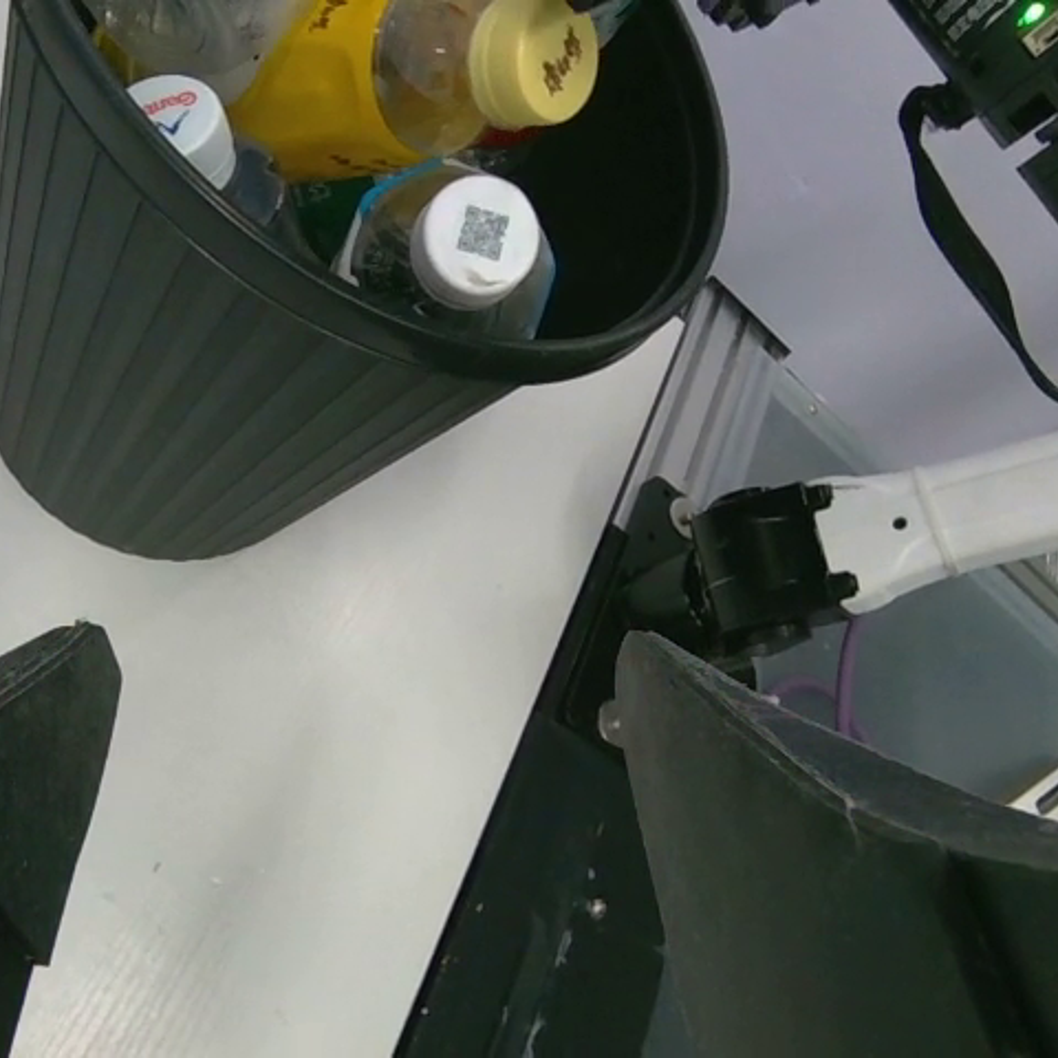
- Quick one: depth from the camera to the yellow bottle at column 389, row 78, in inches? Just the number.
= 10.2
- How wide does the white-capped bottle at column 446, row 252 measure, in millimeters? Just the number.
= 37
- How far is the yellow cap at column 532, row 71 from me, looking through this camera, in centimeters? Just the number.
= 23.2
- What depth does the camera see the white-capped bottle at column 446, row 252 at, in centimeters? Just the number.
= 23.5
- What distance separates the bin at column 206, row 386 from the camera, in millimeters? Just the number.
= 285
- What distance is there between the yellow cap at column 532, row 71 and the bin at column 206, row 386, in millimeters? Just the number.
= 125
